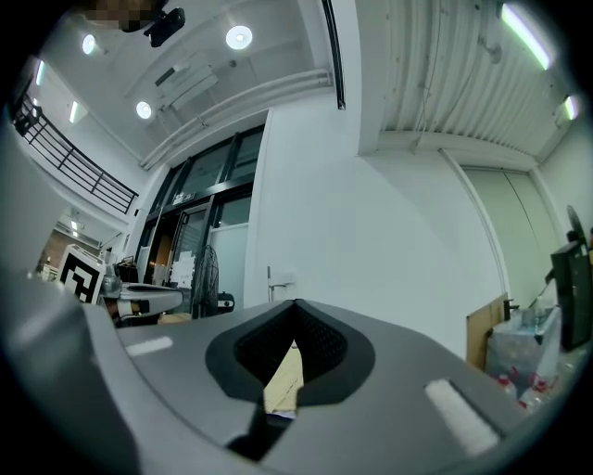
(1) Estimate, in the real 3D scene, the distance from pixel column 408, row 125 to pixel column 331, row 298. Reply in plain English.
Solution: Estimated: 1956mm.
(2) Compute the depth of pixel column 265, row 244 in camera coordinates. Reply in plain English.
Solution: Roughly 1153mm from the viewpoint.
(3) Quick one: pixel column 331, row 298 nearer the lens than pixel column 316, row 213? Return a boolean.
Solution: true
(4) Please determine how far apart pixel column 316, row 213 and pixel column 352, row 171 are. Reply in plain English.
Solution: approx 575mm
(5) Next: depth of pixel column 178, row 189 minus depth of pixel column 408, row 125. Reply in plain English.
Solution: The gap is 1608mm.
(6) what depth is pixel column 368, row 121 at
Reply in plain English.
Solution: Close to 948mm.
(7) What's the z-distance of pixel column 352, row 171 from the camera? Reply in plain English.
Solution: Around 1226mm.
